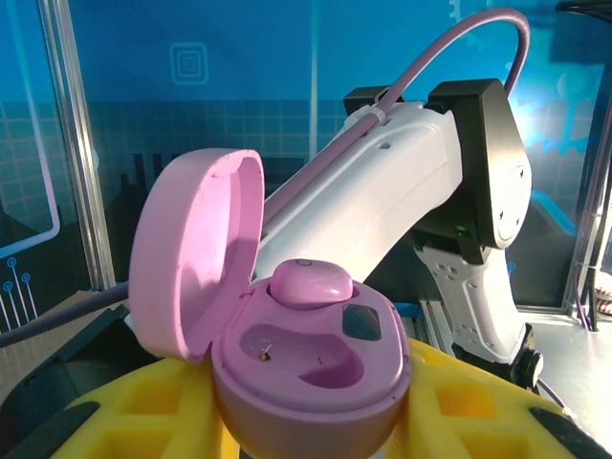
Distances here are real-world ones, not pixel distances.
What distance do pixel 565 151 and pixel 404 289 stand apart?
15.54 inches

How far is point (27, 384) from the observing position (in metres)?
0.14

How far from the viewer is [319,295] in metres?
0.09

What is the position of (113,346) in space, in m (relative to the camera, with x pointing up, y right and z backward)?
(-0.045, -0.074, -0.141)

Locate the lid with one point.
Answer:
(196, 248)

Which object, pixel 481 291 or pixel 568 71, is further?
pixel 568 71

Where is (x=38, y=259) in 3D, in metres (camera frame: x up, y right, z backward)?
(-0.060, -0.523, -0.721)

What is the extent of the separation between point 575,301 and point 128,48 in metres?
1.00

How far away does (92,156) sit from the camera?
0.79m

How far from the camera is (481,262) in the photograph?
0.27m

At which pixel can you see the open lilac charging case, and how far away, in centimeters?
[315, 368], 7.5 centimeters

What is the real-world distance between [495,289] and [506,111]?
170 millimetres

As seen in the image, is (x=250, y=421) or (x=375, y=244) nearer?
(x=250, y=421)

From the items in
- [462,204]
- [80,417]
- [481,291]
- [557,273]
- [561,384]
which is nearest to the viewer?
[80,417]

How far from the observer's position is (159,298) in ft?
0.22

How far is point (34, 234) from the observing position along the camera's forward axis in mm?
709

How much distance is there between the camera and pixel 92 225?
81.9cm

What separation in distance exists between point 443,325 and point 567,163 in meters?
0.37

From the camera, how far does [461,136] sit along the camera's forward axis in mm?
205
